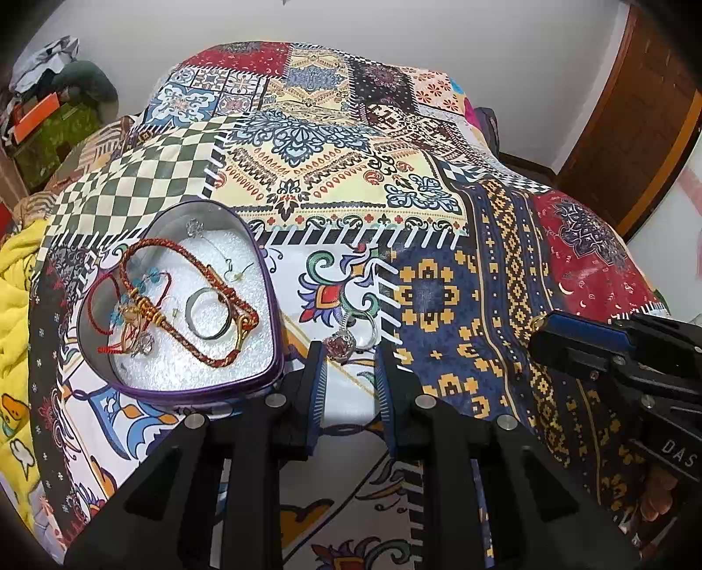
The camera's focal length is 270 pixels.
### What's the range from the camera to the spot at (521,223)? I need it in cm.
18.4 cm

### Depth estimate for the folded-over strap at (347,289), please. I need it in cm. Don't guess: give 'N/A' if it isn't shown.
N/A

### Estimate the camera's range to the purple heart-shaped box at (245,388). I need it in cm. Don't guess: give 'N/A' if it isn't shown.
8.4 cm

